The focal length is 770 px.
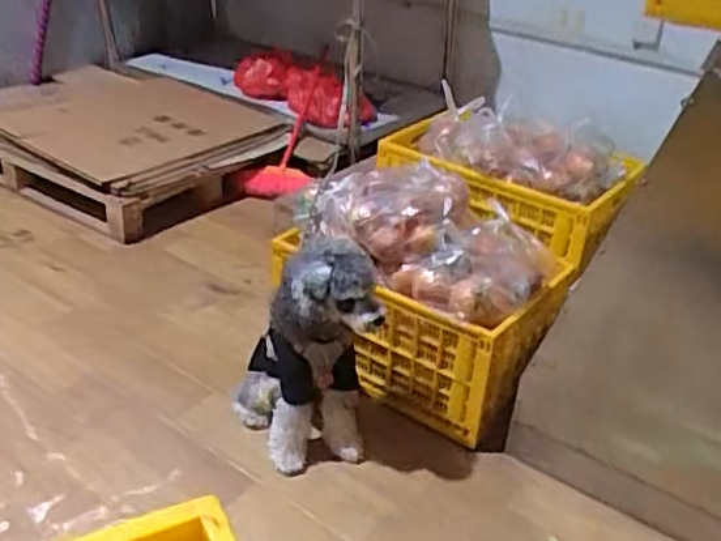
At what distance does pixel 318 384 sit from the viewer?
1.631 meters

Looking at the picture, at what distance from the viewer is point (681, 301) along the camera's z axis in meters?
1.427

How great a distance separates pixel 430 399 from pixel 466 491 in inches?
10.17

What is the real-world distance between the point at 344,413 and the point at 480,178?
2.149 ft

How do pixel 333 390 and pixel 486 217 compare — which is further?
pixel 486 217

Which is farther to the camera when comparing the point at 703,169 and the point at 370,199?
the point at 370,199

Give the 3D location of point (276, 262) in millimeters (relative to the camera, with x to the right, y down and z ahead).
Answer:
(-241, -24, 2206)

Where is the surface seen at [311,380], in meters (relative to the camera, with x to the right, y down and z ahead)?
(-0.104, 0.234, 1.635)

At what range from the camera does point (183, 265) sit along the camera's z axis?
110.12 inches

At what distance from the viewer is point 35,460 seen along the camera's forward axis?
164.8cm

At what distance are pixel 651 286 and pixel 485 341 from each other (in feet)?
1.099

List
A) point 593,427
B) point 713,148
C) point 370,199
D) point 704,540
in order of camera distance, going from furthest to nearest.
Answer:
point 370,199 > point 593,427 > point 704,540 > point 713,148

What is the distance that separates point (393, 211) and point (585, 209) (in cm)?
45.9

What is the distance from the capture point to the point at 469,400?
1657mm

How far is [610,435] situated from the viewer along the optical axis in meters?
1.579

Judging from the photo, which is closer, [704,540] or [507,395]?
[704,540]

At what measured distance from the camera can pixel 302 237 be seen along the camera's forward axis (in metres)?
1.994

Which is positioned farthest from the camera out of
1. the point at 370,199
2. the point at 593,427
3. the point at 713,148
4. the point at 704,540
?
the point at 370,199

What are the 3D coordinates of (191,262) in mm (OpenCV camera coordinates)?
(-629, -32, 2865)

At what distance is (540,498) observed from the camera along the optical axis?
1.575 m

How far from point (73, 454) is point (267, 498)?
0.450 m

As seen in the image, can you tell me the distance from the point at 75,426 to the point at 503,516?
96.9cm

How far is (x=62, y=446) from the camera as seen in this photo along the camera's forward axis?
170.6cm
